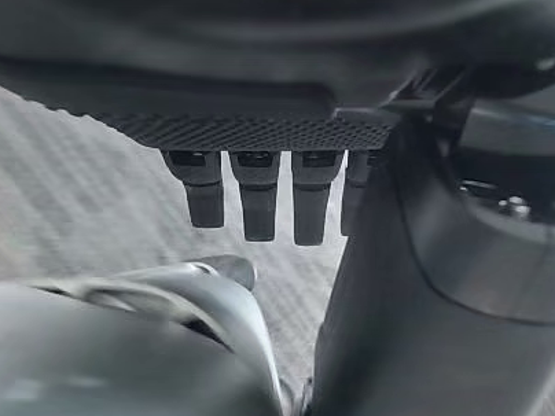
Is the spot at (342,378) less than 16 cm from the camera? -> Yes.
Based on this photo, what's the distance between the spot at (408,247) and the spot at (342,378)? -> Around 4 cm.
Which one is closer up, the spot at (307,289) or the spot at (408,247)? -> The spot at (408,247).
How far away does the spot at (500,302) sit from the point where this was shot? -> Around 7 cm.
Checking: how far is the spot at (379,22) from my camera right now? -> Around 5 cm.
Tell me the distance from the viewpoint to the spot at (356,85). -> Around 6 cm.
